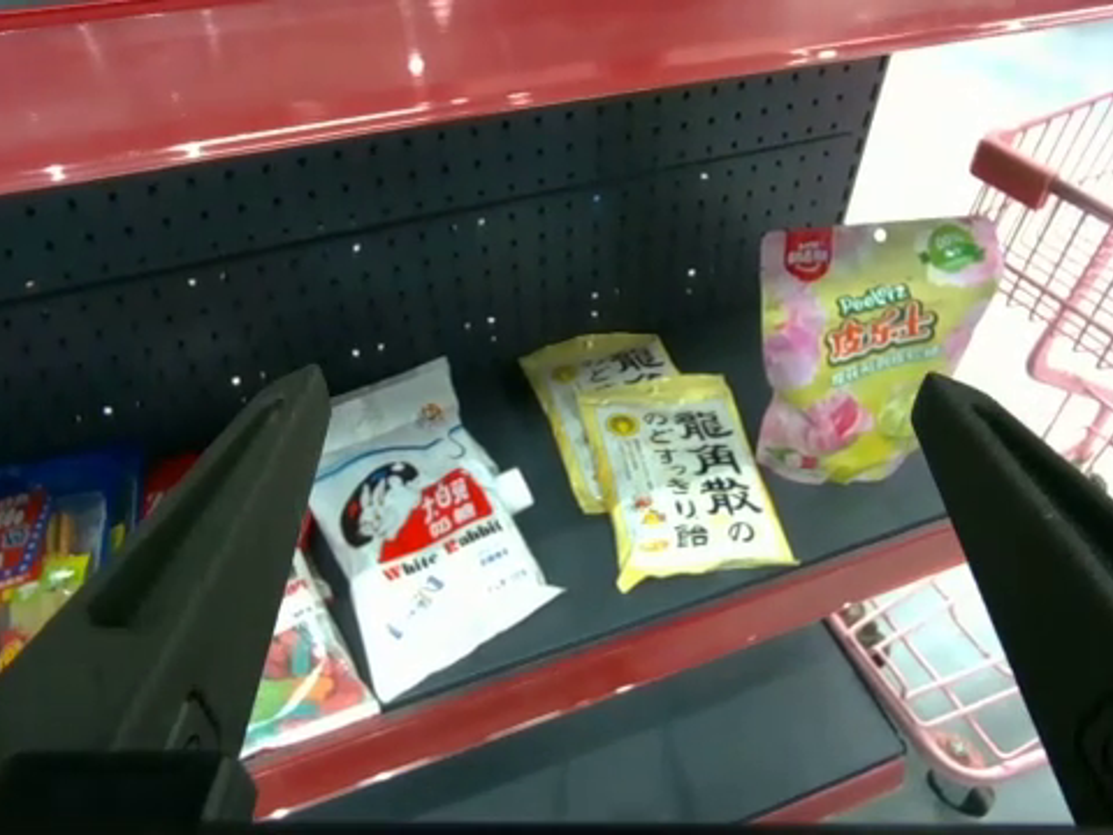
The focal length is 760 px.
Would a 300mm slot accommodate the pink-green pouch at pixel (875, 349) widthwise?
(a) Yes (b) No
(a)
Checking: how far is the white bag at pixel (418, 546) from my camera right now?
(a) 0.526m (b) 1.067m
(a)
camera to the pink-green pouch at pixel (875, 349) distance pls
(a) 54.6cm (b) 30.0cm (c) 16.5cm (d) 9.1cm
(a)
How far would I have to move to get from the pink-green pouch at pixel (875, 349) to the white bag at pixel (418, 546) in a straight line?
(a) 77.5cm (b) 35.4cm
(b)
